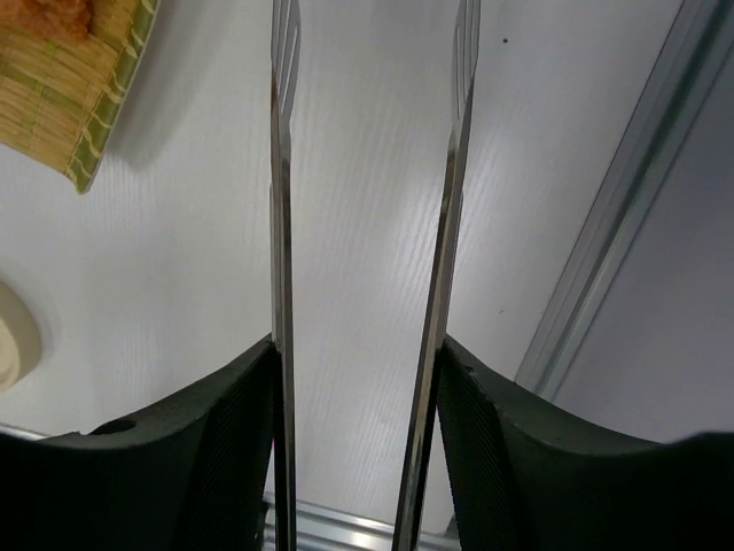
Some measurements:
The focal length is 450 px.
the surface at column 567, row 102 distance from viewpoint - 24 cm
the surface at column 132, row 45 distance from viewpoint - 22 cm
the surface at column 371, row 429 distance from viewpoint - 35 cm
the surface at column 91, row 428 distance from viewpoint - 40 cm
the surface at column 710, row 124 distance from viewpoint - 23 cm
